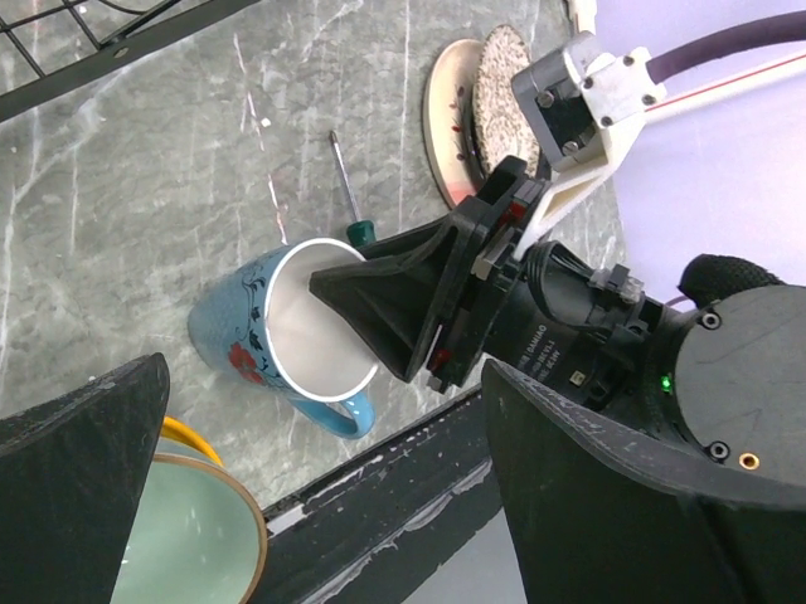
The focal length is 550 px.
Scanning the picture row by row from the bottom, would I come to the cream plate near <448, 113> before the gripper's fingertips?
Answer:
no
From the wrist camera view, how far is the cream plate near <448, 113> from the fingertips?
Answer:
0.429 meters
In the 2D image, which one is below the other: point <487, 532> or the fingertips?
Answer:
point <487, 532>
